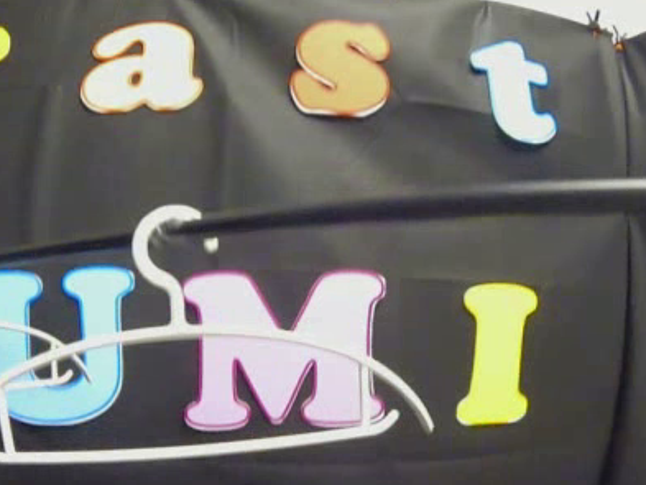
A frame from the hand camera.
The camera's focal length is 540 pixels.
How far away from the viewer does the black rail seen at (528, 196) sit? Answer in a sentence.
I'd estimate 23.4 centimeters.
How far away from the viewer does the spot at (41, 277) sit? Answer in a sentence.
I'd estimate 77.6 centimeters.
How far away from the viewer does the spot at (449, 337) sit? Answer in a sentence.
I'd estimate 88.2 centimeters.
